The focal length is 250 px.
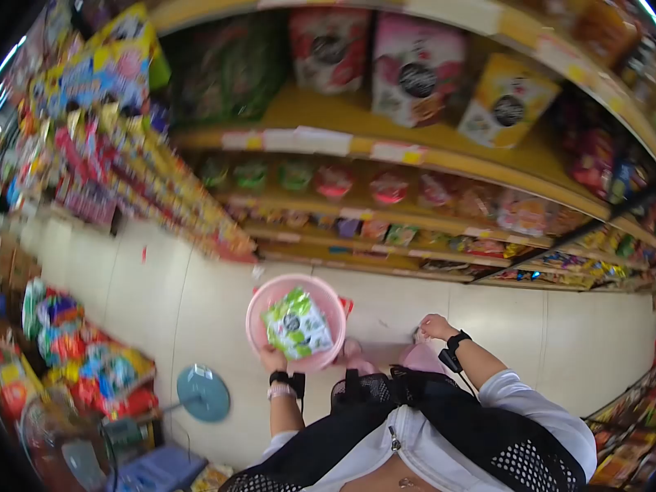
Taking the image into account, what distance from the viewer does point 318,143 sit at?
418 millimetres

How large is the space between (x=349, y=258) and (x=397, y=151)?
834 mm

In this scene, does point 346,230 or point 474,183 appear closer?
point 474,183

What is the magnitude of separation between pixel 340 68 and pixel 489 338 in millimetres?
1490

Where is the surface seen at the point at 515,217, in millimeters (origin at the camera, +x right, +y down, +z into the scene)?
(525, -80, 563)

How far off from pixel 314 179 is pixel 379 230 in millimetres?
339

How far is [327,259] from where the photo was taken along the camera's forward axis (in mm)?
1247

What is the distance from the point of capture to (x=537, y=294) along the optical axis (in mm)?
1156

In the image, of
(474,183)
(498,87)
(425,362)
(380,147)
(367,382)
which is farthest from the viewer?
(425,362)

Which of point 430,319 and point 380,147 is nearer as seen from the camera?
point 380,147

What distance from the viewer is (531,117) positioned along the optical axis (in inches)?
11.39

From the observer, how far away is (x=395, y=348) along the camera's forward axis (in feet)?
3.631

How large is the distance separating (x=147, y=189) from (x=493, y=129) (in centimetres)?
66.3

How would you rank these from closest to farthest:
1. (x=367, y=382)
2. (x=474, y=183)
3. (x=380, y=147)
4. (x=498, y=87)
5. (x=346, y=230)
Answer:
(x=498, y=87) → (x=380, y=147) → (x=367, y=382) → (x=474, y=183) → (x=346, y=230)

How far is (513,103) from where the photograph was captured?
0.915 ft

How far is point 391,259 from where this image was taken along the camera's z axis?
1166mm

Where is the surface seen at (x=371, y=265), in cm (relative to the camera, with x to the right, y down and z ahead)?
(20.9, 9.3, 121.2)

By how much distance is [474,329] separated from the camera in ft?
3.984

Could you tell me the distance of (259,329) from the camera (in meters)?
0.801

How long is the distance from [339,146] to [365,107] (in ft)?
0.302

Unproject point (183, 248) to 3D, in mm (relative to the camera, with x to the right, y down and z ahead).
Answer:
(-882, 17, 1358)

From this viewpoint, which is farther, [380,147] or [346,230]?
[346,230]

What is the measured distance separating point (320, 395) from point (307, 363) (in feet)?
0.423
